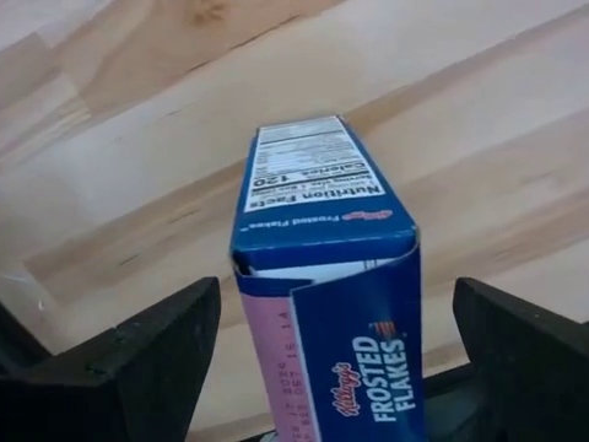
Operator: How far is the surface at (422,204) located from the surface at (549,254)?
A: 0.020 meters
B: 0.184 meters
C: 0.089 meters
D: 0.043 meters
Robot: C
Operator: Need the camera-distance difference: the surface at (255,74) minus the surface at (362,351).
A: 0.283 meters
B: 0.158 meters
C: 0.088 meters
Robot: C
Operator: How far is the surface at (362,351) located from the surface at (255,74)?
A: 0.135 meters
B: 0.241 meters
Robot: A
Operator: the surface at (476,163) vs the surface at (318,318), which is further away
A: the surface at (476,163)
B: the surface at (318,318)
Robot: A
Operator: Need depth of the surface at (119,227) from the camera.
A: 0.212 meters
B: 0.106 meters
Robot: A
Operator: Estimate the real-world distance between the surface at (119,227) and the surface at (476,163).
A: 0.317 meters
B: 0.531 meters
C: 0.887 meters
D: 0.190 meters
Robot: D
